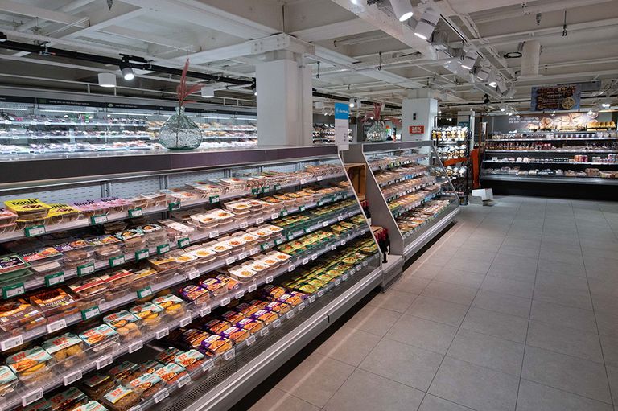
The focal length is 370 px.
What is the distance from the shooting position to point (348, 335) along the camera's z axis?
3.79m

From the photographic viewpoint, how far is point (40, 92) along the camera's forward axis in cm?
798

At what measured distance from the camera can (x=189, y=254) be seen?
9.27 feet

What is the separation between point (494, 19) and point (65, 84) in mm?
9722

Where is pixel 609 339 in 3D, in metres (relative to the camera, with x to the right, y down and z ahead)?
(2.99, 1.34, 3.67)

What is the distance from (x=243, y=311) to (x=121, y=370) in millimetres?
1049

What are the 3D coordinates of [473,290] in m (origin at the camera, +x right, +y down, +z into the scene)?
(2.19, 1.13, 4.89)

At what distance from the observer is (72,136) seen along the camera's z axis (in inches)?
340

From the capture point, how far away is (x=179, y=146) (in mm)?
3262

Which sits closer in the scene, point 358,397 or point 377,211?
point 358,397

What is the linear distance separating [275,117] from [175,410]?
4.09m

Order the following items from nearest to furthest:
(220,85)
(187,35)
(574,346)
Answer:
(574,346), (187,35), (220,85)

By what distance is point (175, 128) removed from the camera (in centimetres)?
323

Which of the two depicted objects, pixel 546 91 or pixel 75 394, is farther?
pixel 546 91

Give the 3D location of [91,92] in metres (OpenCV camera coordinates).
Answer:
(-5.89, -3.07, 9.97)

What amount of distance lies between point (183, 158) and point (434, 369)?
8.97 ft

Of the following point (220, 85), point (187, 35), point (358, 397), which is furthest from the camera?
point (220, 85)

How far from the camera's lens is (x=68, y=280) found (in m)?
2.34

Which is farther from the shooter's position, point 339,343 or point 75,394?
point 339,343

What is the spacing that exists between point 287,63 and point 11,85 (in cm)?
718

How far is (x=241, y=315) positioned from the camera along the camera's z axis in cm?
312

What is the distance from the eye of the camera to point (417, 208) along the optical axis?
765 centimetres

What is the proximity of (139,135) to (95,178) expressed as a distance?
8719mm
